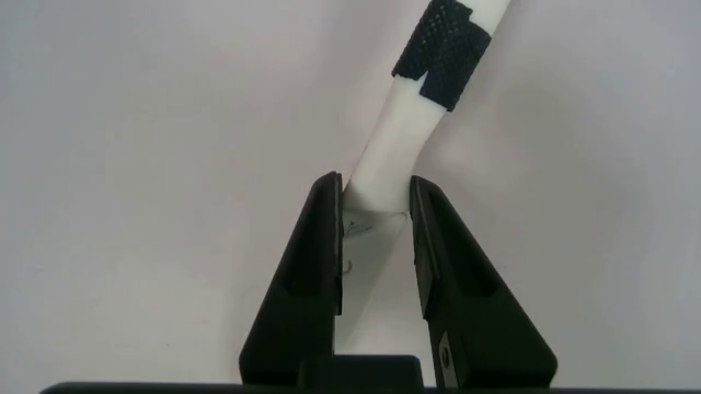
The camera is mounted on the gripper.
> Who's farther from the camera here, the point at (162, 293) or the white handle near (400, 120)?
the point at (162, 293)
> How much distance separates the camera from the point at (89, 158)?
approx. 173 mm
> Please determine how far apart the point at (459, 308) and the white handle near (400, 120) are.
approx. 64 mm
> Any idea how far the point at (681, 235) is from the point at (53, 345)?
approx. 329 mm
